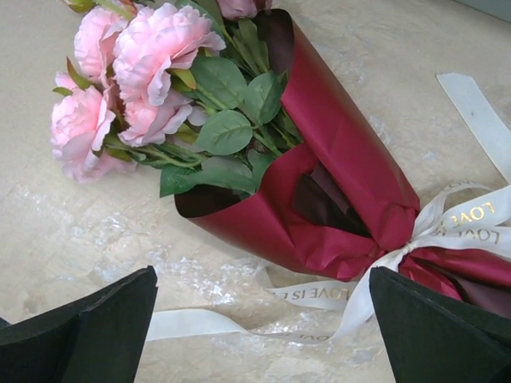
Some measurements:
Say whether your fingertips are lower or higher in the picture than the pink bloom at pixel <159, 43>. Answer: Lower.
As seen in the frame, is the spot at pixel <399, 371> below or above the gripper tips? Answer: Below.
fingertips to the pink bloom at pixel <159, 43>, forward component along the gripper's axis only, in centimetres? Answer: 14.2 centimetres.
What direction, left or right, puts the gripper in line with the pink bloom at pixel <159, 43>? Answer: Left.
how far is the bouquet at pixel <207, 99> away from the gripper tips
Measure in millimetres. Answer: 162 millimetres.
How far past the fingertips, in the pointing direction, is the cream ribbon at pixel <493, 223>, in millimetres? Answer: 107 millimetres.
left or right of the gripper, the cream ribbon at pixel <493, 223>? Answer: Right.
